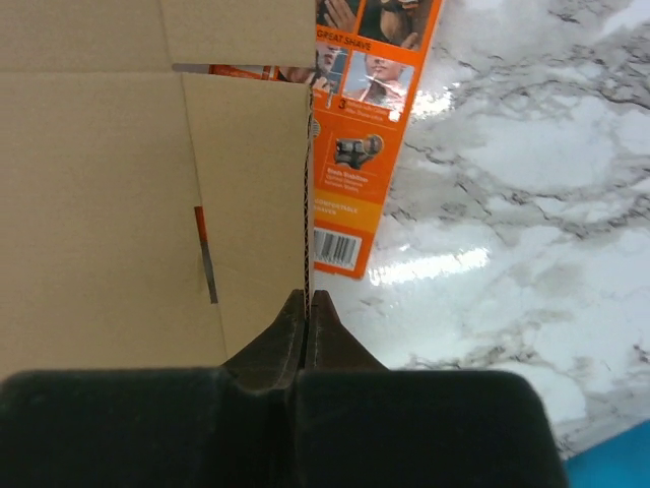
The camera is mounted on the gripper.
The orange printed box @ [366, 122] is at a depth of 0.192 meters.
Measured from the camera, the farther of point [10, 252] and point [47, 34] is point [10, 252].
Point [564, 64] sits 0.207 meters from the camera.
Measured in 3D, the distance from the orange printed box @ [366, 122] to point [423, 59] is 0.039 meters.
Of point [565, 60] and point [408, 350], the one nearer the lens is point [565, 60].
